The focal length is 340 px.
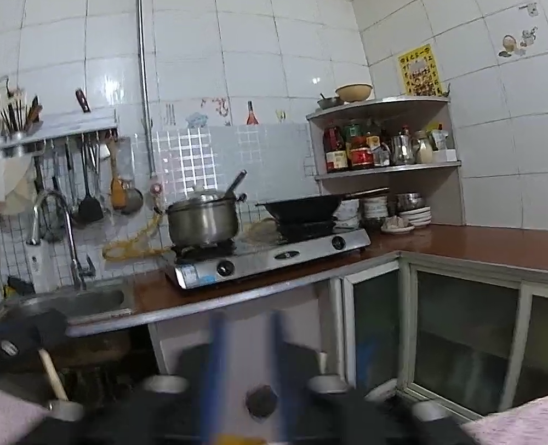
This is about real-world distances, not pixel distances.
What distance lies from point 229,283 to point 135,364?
15.65 inches

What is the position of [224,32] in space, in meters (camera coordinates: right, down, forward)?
(-0.228, -0.961, 1.494)

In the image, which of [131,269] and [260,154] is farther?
[260,154]

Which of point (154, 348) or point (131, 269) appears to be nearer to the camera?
point (154, 348)

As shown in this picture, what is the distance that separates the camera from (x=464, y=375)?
100.3 cm

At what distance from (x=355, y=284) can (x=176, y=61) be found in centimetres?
123.1

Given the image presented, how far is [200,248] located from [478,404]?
3.831 ft

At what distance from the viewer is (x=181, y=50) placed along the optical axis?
4.591 ft

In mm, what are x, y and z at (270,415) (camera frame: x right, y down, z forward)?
(-1, 687, 1065)

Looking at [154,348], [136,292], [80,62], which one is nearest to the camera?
[154,348]

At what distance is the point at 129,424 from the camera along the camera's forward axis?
0.067 m

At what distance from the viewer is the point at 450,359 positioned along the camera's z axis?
3.512 ft

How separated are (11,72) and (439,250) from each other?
1907 millimetres

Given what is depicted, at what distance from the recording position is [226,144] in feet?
4.952

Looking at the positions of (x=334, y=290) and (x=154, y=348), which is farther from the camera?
(x=334, y=290)

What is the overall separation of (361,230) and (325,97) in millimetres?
898

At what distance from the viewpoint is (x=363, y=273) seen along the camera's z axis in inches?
44.84

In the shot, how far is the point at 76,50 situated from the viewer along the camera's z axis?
118.3 cm

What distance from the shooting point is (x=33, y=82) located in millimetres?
1103

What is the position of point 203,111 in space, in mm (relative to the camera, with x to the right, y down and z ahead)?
(-316, -507, 1456)

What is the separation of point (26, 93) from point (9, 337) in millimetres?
1487

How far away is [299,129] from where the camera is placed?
5.540 ft

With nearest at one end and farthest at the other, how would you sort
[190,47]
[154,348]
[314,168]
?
[154,348] → [190,47] → [314,168]
